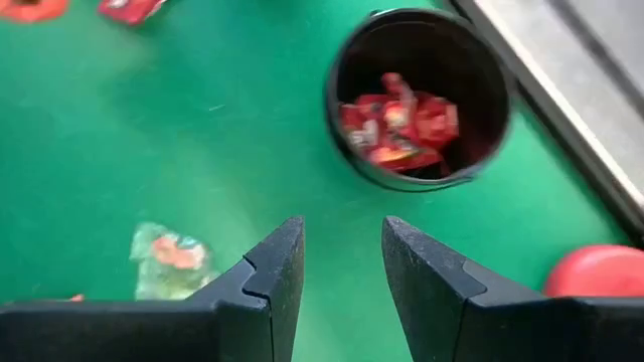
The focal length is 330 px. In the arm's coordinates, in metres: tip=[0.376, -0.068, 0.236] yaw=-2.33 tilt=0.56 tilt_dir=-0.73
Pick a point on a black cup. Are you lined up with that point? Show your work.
Black cup: at (423, 96)
Spot straight below the gripper: (334, 241)
Error right in the picture ≈ 0.089 m
Error up in the picture ≈ 0.147 m
Picture right, in the arm's axes = (cos(yaw), sin(yaw)) = (cos(-2.33), sin(-2.33)) = (-0.688, -0.725)
Picture up, in the arm's axes = (-sin(yaw), cos(yaw)) = (0.725, -0.688)
Move = error right × picture right + error up × picture up = 0.089 × (-0.688, -0.725) + 0.147 × (0.725, -0.688) = (0.045, -0.166) m
Goal = tip + move = (0.376, -0.068) + (0.045, -0.166) = (0.421, -0.234) m
Distance to move = √(0.045² + (-0.166)²) = 0.172 m
Lined up (within 0.02 m)? 0.172 ≥ 0.02, so no
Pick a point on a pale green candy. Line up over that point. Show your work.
Pale green candy: at (172, 255)
Spot straight below the gripper: (334, 241)
Error right in the picture ≈ -0.164 m
Error up in the picture ≈ -0.016 m
Picture right, in the arm's axes = (cos(yaw), sin(yaw)) = (cos(-2.33), sin(-2.33)) = (-0.688, -0.725)
Picture up, in the arm's axes = (-sin(yaw), cos(yaw)) = (0.725, -0.688)
Move = error right × picture right + error up × picture up = -0.164 × (-0.688, -0.725) + (-0.016) × (0.725, -0.688) = (0.101, 0.130) m
Goal = tip + move = (0.376, -0.068) + (0.101, 0.130) = (0.477, 0.062) m
Distance to move = √(0.101² + 0.130²) = 0.165 m
Lined up before moving (within 0.02 m)? 0.165 ≥ 0.02, so no
